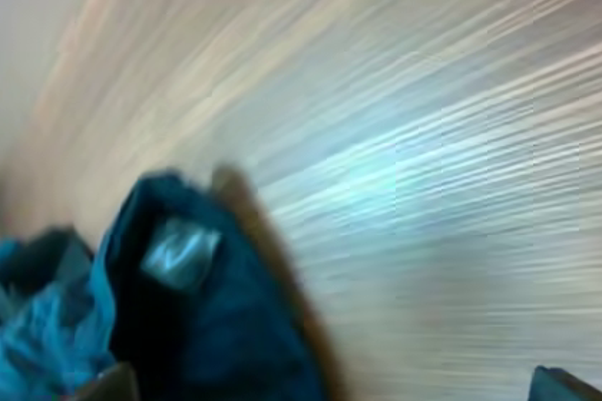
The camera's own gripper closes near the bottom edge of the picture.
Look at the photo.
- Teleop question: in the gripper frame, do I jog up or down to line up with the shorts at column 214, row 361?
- Down.
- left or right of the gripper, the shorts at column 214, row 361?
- Left.
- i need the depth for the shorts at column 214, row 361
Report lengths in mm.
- 212 millimeters.
